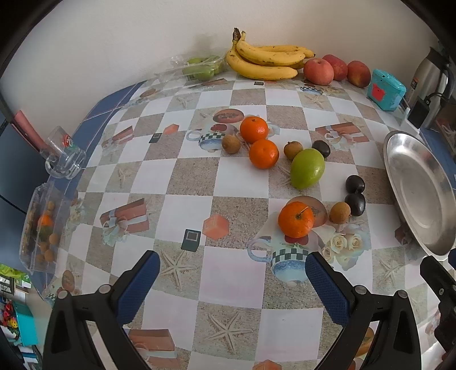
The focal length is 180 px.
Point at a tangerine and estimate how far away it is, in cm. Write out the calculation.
Location: (263, 153)
Opposite edges: (250, 148), (277, 160)
Size in pixels = √((277 - 250)² + (160 - 148)²) = 30 px
True size ≈ 3.5 cm
Depth = focal length · true size / size in pixels = 180 · 3.5 / 30 = 21.0 cm
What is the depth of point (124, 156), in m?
0.273
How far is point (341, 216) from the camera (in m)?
0.161
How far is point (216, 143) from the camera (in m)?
0.250
